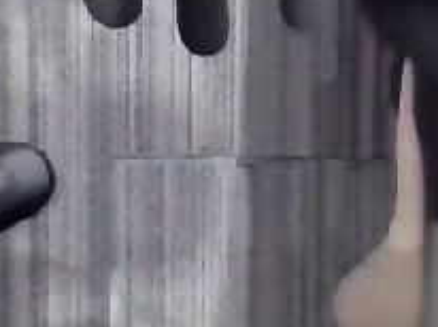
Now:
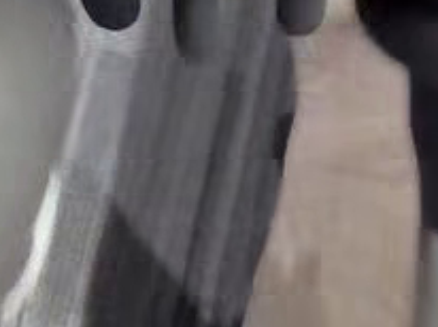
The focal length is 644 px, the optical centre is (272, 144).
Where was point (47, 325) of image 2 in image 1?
out of view
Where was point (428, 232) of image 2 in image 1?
on the gripper
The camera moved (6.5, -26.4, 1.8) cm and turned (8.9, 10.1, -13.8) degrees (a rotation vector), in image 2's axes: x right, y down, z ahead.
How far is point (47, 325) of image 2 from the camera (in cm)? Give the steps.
Same point in image 1: out of view, so can't triangulate
Depth by eye ≈ 55.5 cm
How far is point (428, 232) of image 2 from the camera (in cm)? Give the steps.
Same point in image 1: it moves with the camera, so can't triangulate
Depth by eye ≈ 7.6 cm
